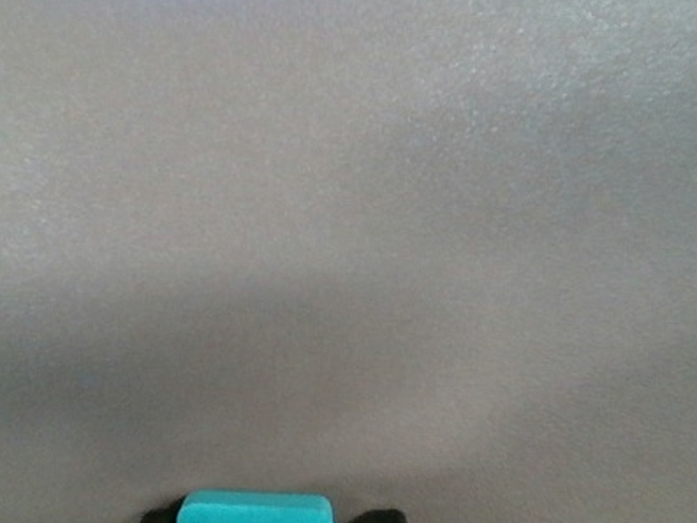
Prompt: How long would a straight line from point (190, 266) to point (359, 6) be (inches)? Just the number.
Response: 2.5

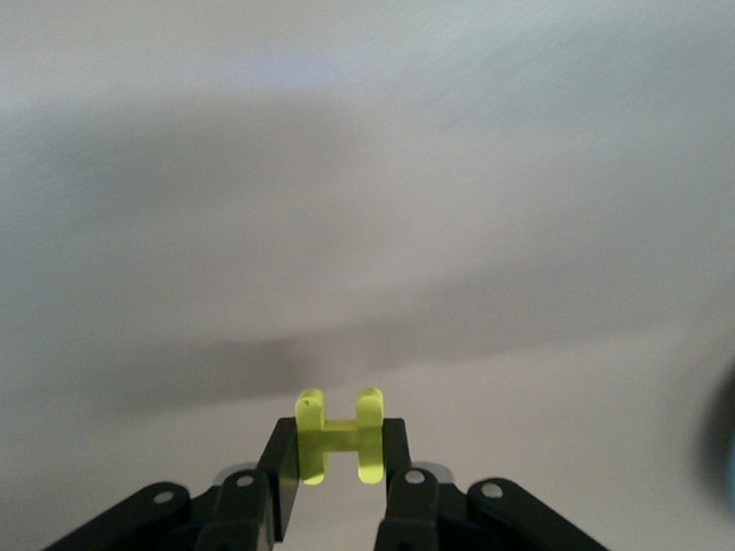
Prompt: How long would a straight line from point (241, 257) to point (355, 307) be (inches)? Just the number.
Response: 2.2

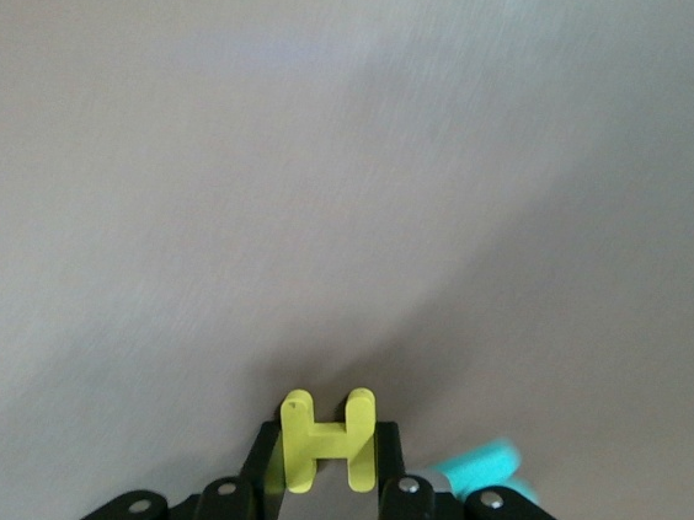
Prompt: How long would a straight line from point (181, 219) to point (641, 143) be (inches)? Just the number.
Response: 5.9

